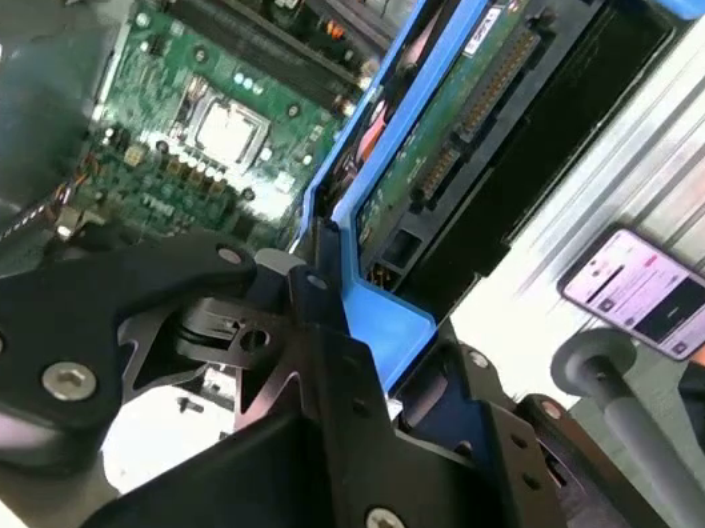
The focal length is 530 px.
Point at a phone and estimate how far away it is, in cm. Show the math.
Position in the image: (627, 282)
Edges: (627, 332), (674, 259)
Size in the image = sqrt((674 - 627)^2 + (332 - 259)^2) = 87 px
Physical size: about 7.6 cm
Distance = focal length * physical size / size in the image = 530 * 7.6 / 87 = 46.3 cm
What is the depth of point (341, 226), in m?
0.158
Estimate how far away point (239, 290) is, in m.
0.107
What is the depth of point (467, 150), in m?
0.121
